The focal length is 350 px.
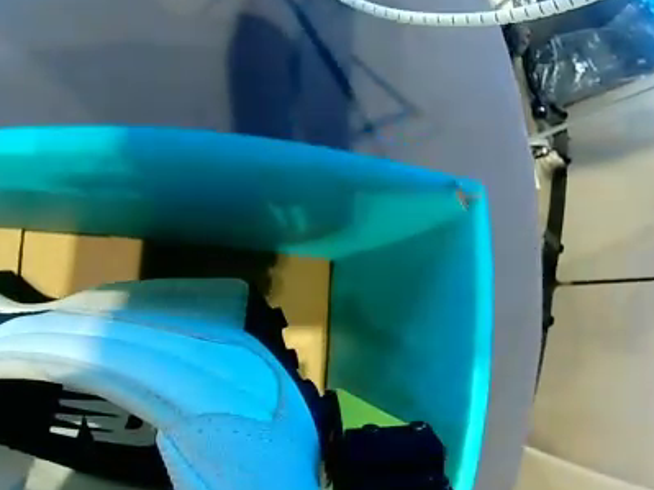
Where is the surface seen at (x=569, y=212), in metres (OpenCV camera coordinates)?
(1.135, -0.164, 1.329)

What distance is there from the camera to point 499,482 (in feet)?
0.88

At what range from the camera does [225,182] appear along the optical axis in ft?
0.32

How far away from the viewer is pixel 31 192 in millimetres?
97

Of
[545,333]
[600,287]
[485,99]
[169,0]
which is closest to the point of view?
[169,0]

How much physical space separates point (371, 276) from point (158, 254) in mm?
127

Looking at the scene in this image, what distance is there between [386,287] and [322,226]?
4.0 centimetres

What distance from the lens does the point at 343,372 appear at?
0.19 metres

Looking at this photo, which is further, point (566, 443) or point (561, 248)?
point (561, 248)

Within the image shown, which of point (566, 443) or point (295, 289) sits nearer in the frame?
point (295, 289)

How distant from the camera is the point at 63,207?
0.12m

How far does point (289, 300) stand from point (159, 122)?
0.15m

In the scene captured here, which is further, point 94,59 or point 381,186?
point 94,59

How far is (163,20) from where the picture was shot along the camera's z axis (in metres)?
0.22

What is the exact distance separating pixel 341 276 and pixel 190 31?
223 mm

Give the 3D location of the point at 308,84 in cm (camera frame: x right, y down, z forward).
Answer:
(-1.3, -12.5, 24.9)

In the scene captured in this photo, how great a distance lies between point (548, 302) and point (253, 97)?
151.3cm

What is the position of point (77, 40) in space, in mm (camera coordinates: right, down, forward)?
(-199, -172, 191)

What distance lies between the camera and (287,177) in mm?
94

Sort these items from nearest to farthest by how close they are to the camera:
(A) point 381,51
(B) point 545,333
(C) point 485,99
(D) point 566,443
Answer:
(A) point 381,51 < (C) point 485,99 < (D) point 566,443 < (B) point 545,333

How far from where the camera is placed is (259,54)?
240 millimetres

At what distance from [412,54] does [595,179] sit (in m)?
1.48

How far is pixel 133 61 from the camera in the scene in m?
0.21
